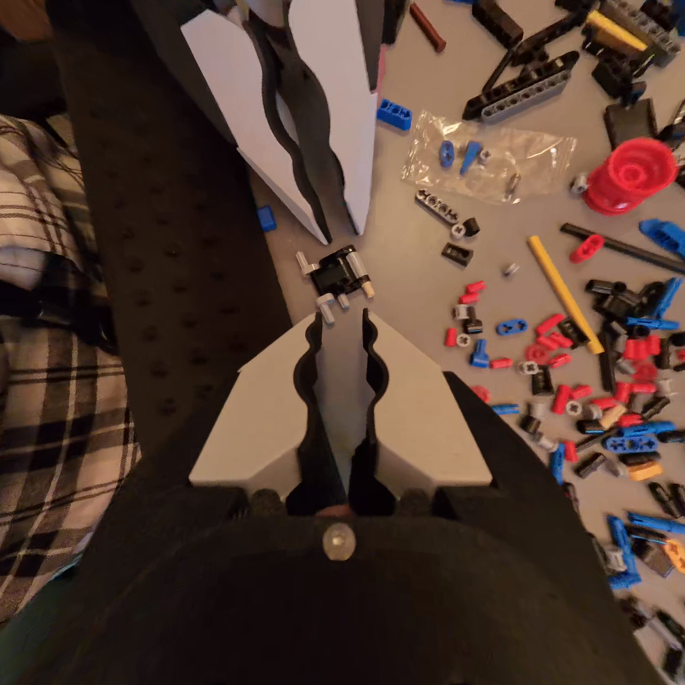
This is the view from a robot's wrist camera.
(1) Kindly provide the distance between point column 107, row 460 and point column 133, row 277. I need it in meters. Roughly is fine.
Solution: 0.11 meters
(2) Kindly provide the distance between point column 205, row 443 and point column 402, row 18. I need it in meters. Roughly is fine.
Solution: 0.28 meters
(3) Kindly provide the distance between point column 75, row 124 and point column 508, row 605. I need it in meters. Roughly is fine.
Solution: 0.30 meters
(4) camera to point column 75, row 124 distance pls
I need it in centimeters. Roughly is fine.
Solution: 18 centimeters
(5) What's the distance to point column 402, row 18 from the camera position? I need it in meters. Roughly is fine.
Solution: 0.19 meters
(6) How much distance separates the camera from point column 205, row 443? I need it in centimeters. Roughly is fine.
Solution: 7 centimeters
